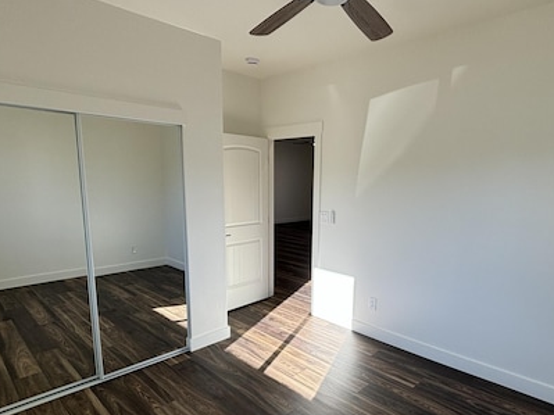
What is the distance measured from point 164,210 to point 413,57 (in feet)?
7.97

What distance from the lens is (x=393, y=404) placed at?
2.26 meters

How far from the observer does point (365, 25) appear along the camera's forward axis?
6.47 ft

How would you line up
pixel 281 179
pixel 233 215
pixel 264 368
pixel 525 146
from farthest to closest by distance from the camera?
pixel 281 179, pixel 233 215, pixel 264 368, pixel 525 146

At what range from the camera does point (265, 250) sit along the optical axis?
4.36 metres

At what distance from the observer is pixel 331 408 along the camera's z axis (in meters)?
2.24

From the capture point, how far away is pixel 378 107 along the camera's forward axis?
317cm

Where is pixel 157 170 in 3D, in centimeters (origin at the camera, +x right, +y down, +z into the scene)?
(-96, -28, 294)

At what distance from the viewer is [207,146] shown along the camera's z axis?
10.3ft

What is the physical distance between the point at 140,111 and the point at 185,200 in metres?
0.75

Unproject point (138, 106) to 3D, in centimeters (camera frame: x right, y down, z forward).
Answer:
(-100, -72, 271)

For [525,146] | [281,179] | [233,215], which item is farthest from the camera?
[281,179]

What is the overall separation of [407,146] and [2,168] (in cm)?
297

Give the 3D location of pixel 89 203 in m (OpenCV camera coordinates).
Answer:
(-1.32, -0.01, 2.58)

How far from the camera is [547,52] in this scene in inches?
88.1

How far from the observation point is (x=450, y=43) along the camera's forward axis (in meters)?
2.68

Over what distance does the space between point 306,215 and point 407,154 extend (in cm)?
768

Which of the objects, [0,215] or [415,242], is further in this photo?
[415,242]

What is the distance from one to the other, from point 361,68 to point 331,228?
1.56m

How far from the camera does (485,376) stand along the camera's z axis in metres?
2.51

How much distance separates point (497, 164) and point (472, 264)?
30.9 inches

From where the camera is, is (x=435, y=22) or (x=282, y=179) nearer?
(x=435, y=22)
